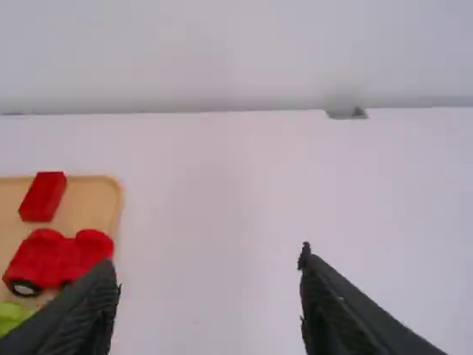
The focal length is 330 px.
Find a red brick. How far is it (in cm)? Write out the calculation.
Pixel: (43, 196)
Edge pixels: (32, 221), (55, 171)
Apparent size = sqrt((55 - 32)**2 + (221 - 171)**2) = 55 px
Real size ~ 6.6 cm
Distance = focal length * real size / apparent size = 330 * 6.6 / 55 = 39.6 cm
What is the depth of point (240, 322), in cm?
29.9
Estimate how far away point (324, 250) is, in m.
0.356
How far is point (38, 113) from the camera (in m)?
0.585
